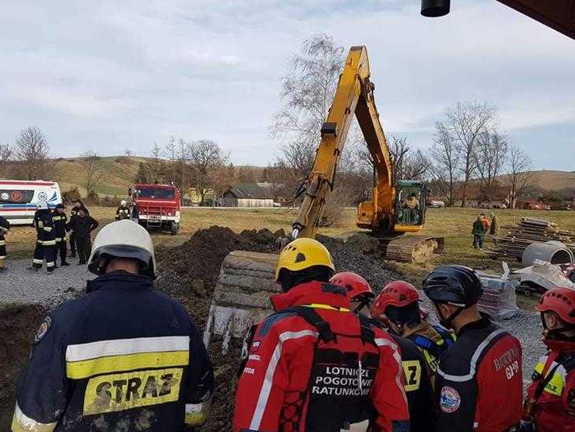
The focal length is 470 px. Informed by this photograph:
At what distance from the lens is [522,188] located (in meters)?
63.5

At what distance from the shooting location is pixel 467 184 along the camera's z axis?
65215mm

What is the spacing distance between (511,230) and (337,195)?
12.1 m

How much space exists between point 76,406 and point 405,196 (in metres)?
15.4

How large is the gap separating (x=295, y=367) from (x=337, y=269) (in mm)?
9201

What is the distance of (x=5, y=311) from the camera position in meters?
7.94

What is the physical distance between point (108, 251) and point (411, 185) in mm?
15056

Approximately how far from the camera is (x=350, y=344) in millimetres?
1970

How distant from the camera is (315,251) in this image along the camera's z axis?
2348mm

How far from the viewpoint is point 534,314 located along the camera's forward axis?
31.6 ft

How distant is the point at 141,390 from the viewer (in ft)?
6.75

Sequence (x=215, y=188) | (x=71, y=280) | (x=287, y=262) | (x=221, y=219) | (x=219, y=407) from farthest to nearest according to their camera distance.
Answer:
(x=215, y=188)
(x=221, y=219)
(x=71, y=280)
(x=219, y=407)
(x=287, y=262)

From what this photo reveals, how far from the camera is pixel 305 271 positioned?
229cm

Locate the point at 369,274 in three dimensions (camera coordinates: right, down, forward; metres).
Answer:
(1.98, 1.41, 11.33)

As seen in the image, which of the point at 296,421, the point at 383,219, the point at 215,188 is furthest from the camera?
the point at 215,188

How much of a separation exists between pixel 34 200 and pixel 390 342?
74.3ft

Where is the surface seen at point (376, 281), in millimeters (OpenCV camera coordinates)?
(2057, 1498, 10841)

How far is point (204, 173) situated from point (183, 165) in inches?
152

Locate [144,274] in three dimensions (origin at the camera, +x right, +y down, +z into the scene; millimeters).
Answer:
(-682, 279, 2245)

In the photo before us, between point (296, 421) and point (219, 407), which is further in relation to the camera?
point (219, 407)

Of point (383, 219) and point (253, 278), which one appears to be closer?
point (253, 278)

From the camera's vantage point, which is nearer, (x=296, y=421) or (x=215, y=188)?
(x=296, y=421)

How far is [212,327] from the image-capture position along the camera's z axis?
648 cm
